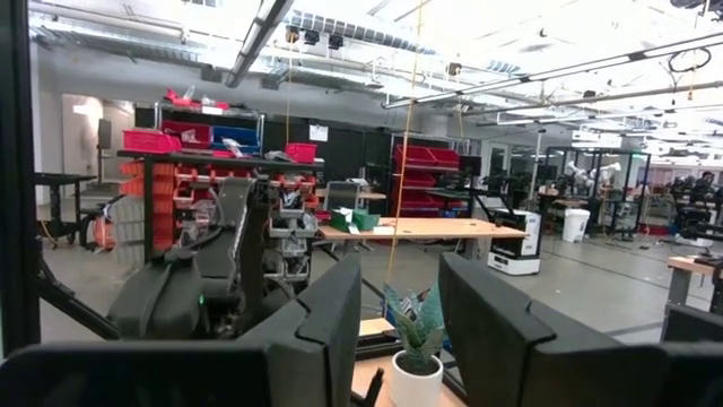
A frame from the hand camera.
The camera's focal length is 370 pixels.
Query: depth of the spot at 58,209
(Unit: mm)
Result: 3680 mm
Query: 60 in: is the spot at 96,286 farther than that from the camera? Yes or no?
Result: yes
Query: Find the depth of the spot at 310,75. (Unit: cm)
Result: 516.5 cm
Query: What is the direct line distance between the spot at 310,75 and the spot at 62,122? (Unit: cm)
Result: 316.4 cm
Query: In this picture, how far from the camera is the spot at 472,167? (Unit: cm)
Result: 497.9 cm
